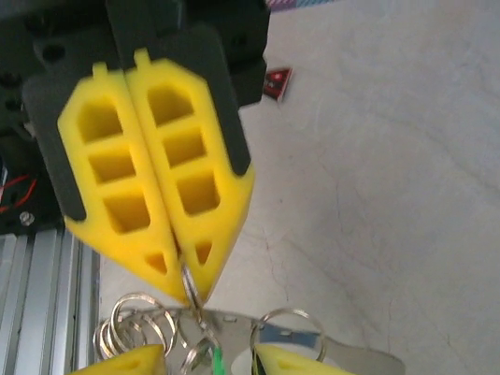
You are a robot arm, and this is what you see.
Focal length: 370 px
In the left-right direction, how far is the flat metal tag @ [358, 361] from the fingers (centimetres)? Close to 10.8 cm to the right.
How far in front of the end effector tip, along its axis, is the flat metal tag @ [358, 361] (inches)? Roughly 4.8 in ahead of the tips.
